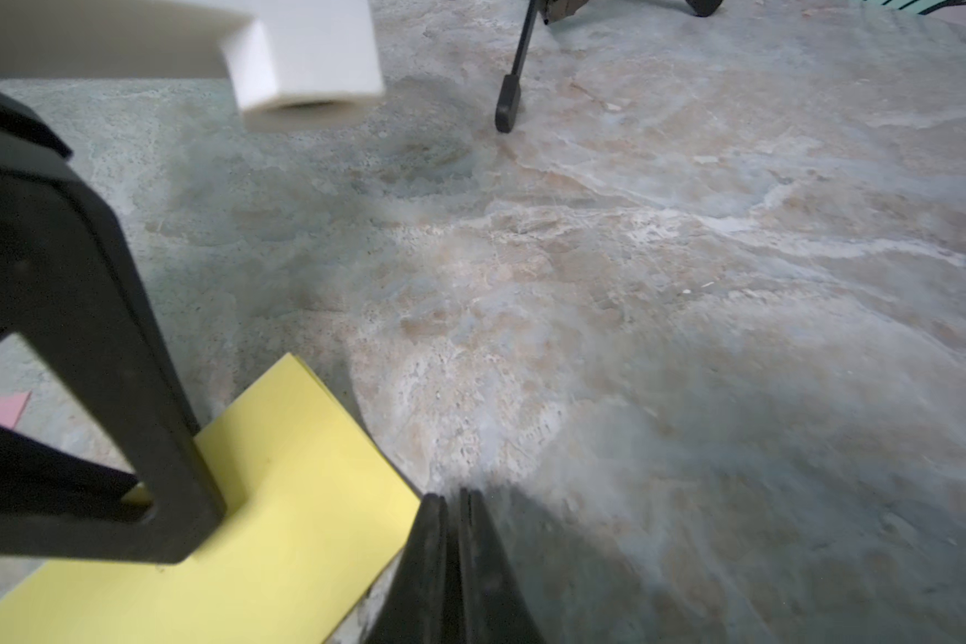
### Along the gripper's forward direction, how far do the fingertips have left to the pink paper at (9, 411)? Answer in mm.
34 millimetres

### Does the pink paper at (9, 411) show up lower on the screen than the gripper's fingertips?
No

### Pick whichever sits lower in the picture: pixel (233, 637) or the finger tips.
Pixel (233, 637)

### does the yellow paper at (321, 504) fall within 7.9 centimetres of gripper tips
Yes

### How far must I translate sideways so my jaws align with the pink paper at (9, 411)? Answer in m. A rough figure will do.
Left: 0.15 metres

